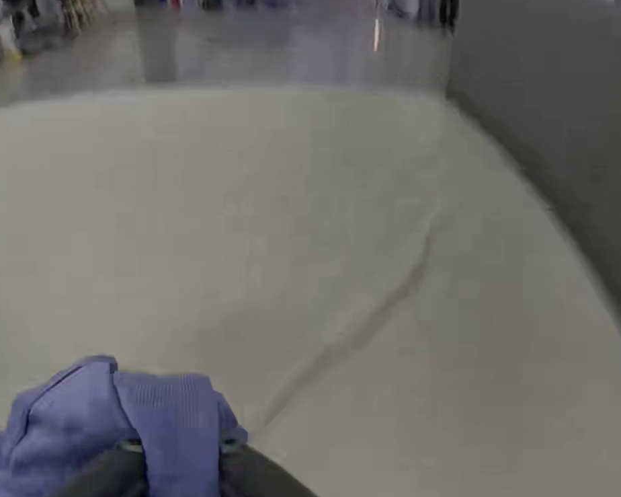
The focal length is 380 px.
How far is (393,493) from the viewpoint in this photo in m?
0.398

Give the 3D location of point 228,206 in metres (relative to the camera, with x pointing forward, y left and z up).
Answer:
(0.713, 0.153, 0.081)

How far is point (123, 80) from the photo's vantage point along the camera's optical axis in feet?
8.519

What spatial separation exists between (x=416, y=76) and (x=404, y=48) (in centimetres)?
118.1

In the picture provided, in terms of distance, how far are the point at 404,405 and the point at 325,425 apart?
11.2 centimetres

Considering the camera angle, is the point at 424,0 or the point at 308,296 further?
the point at 424,0

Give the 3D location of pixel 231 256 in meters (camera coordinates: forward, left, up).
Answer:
(0.620, 0.129, -0.013)

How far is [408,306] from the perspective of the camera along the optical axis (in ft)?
1.977

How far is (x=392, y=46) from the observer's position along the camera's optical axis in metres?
4.162

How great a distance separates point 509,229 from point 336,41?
155.69 inches

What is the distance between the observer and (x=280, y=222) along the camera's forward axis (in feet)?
2.299

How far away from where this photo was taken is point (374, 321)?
1.875ft

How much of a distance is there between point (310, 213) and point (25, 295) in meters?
0.532

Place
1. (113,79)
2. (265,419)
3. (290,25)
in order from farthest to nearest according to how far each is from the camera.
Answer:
1. (290,25)
2. (113,79)
3. (265,419)

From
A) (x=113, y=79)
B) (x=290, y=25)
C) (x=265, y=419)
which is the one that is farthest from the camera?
(x=290, y=25)

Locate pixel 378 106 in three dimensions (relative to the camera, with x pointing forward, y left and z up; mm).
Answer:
(1186, -239, 443)

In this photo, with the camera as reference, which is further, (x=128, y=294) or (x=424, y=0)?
(x=424, y=0)

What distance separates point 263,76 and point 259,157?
2.255 metres

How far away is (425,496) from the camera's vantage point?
1.316 ft

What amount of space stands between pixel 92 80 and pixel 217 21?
2.579 metres

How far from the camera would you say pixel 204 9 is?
5213 millimetres

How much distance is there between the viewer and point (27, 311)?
465 mm

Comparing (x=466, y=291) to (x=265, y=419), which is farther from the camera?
(x=466, y=291)
